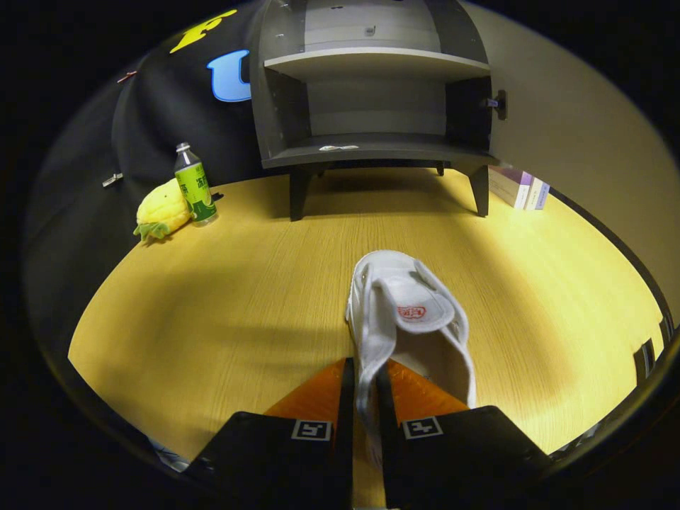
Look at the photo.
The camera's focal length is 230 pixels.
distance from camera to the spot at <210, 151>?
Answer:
approx. 56.2 centimeters
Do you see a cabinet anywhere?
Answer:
yes
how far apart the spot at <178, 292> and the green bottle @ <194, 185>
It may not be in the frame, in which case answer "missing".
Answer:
approx. 25.1 centimeters
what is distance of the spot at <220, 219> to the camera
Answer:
approx. 43.6 centimeters
